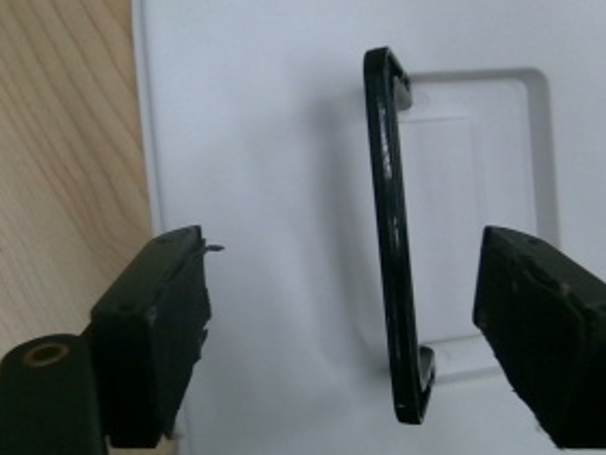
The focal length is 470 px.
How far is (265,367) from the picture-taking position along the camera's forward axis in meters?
0.161

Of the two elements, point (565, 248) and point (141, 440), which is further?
point (565, 248)

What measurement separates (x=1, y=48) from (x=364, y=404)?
0.186 meters

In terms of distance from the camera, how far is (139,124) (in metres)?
0.179

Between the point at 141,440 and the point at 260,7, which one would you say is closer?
the point at 141,440

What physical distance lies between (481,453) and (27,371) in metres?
0.170

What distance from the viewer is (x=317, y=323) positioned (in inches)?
6.43

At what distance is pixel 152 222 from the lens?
6.99 inches

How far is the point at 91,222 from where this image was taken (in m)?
0.177

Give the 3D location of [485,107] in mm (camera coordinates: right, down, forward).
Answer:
(67, -44, 173)

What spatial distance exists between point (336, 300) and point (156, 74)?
0.096m

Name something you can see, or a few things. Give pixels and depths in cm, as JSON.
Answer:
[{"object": "lid", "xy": [269, 105], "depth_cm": 15.8}, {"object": "thin black handle", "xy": [392, 224], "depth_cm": 12.4}]

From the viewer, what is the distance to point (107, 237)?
7.00 inches

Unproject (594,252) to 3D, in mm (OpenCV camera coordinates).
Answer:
(111, 9, 177)

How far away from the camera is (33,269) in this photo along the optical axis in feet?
0.572

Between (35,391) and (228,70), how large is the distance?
0.121 metres

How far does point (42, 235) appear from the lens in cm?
17.5
